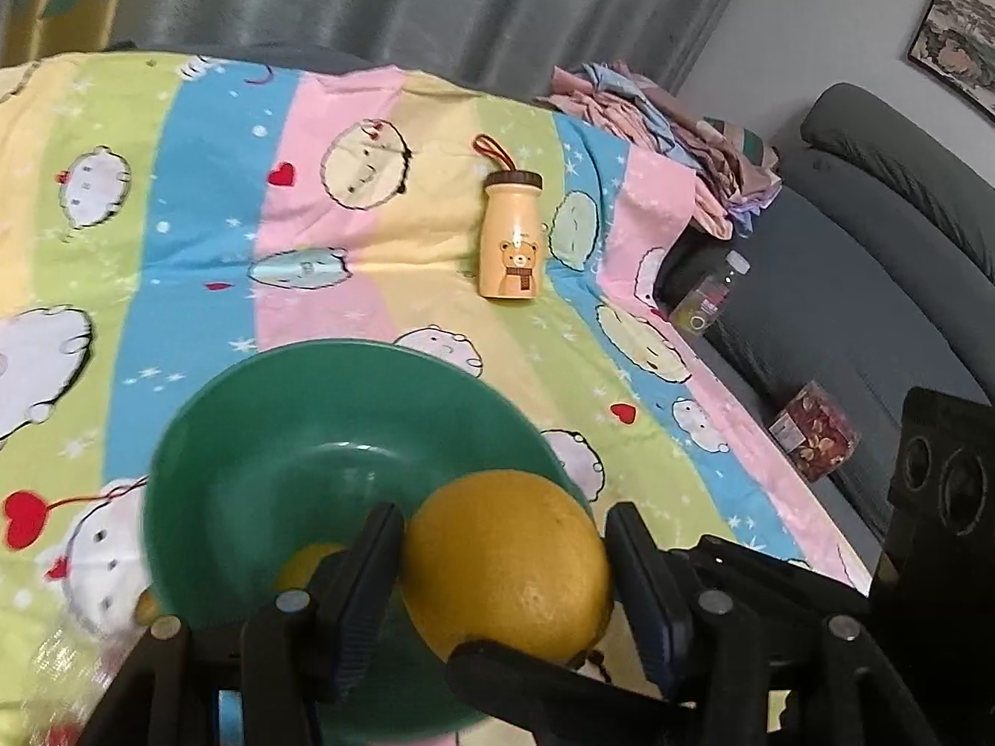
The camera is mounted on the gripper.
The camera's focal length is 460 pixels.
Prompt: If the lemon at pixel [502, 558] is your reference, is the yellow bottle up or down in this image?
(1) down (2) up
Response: (2) up

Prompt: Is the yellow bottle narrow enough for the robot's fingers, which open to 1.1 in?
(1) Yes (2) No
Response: (2) No

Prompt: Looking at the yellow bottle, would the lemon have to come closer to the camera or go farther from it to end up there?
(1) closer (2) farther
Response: (2) farther

